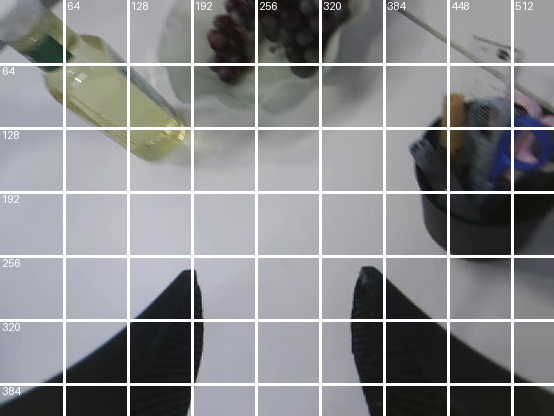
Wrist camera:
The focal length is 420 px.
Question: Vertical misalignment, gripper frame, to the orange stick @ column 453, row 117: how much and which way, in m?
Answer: up 0.010 m

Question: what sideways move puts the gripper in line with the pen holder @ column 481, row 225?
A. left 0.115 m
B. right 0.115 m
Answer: B. right 0.115 m

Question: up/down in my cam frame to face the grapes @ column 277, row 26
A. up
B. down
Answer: A. up

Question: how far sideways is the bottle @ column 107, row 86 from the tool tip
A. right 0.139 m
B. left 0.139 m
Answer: B. left 0.139 m

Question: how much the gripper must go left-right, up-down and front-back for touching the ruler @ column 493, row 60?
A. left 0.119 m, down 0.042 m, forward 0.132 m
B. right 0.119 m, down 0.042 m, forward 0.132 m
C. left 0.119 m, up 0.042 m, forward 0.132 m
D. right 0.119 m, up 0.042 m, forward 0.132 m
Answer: D. right 0.119 m, up 0.042 m, forward 0.132 m

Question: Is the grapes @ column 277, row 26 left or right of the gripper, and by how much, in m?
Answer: right 0.010 m

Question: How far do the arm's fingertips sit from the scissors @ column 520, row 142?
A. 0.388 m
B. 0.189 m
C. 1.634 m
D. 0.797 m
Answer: B. 0.189 m

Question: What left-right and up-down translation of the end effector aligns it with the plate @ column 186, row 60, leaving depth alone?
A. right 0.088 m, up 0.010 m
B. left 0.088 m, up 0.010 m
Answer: B. left 0.088 m, up 0.010 m

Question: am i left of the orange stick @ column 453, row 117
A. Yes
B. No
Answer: A. Yes

